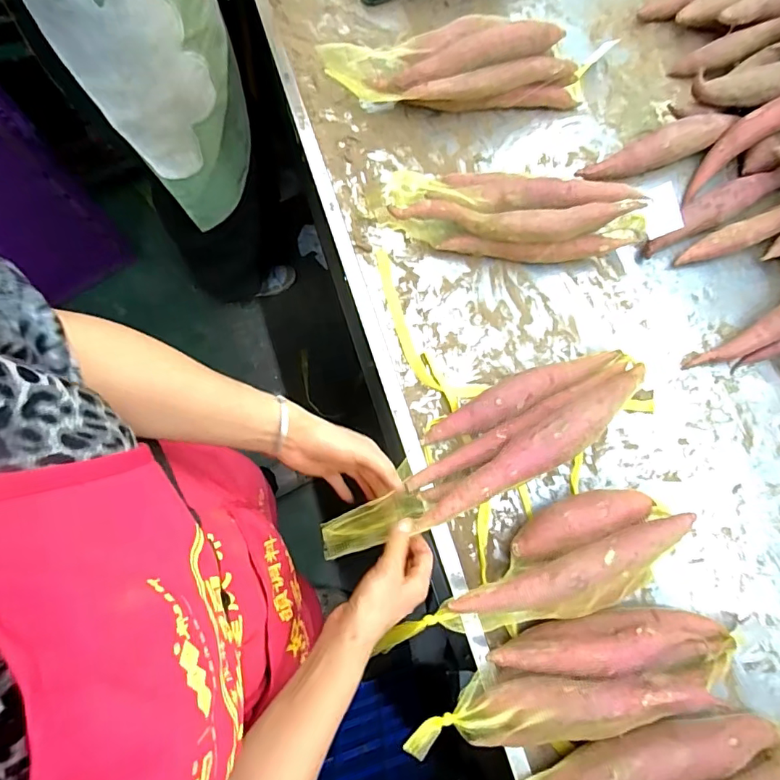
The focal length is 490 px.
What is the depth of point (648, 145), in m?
0.65
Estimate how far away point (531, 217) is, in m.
0.60
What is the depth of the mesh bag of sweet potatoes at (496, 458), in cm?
55.9
